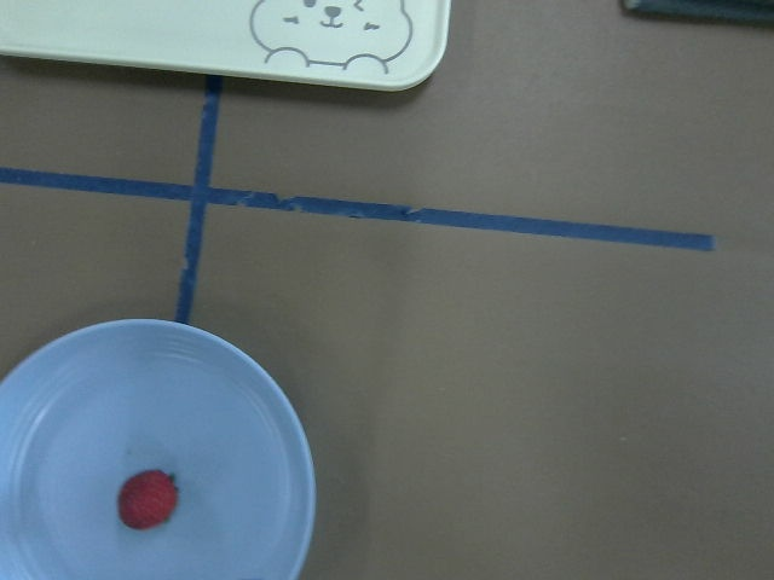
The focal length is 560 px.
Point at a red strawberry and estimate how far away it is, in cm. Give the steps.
Pixel: (149, 494)
Endpoints: (147, 470), (147, 527)
Apparent size = 527 - 470 = 57 px
True size ≈ 3.1 cm
Distance from the camera = focal length * true size / apparent size = 560 * 3.1 / 57 = 30.5 cm
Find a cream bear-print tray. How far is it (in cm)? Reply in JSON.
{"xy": [385, 45], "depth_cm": 35.7}
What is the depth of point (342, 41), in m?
0.356
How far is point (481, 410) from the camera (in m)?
0.342
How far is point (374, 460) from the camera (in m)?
0.339
